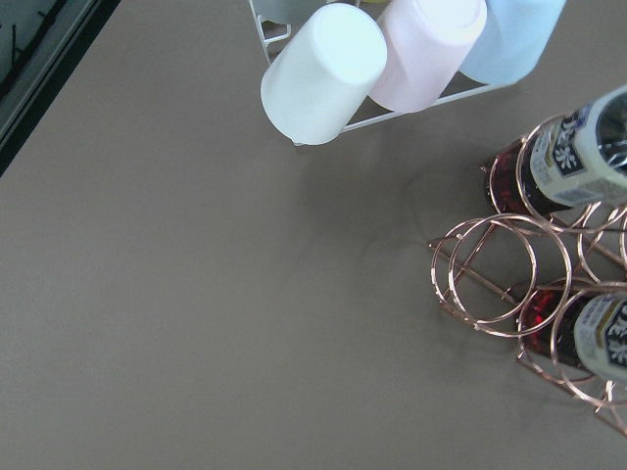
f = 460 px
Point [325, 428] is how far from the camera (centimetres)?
around 41.7 cm
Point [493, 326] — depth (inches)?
around 16.3 in
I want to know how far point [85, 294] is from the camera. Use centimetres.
around 43.6 cm
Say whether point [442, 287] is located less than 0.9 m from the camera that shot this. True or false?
true
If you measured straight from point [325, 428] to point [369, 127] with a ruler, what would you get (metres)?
around 0.283 m
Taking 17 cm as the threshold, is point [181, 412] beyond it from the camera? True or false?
true
